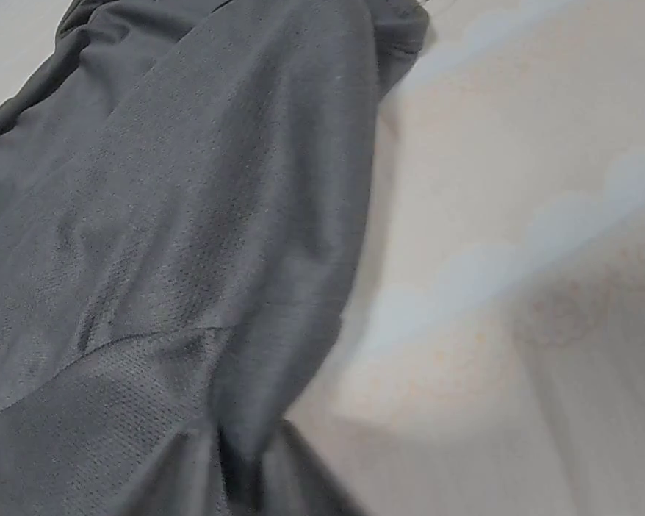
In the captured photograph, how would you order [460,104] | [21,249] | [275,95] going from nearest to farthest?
1. [460,104]
2. [275,95]
3. [21,249]

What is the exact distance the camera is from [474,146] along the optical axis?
0.115 metres

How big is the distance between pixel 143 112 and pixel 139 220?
0.195 ft

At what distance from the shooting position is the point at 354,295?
125 millimetres

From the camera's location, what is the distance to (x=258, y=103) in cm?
14.3

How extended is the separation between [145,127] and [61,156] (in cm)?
10.9

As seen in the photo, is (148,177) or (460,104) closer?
(460,104)

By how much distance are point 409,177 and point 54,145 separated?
25.3 cm

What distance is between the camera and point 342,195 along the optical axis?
13.5 centimetres

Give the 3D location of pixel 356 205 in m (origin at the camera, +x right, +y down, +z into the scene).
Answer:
(0.012, -0.018, 0.132)

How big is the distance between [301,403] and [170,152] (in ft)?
0.389

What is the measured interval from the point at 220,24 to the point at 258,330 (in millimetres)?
146

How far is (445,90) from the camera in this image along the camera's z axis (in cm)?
12.5

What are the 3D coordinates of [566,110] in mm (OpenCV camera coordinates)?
(80, -44, 110)

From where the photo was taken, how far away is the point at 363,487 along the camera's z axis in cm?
9.1

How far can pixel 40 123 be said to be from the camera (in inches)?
9.12

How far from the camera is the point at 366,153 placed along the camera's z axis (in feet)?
0.450

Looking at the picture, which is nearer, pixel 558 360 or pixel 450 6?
pixel 558 360

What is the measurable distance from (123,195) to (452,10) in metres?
0.169

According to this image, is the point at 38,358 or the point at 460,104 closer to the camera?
the point at 460,104

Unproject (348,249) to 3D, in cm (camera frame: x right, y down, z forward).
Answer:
(0.9, -0.3, 12.7)

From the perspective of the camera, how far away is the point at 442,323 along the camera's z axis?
0.331 feet

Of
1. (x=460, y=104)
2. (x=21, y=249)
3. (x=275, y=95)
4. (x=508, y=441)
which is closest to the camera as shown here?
(x=508, y=441)
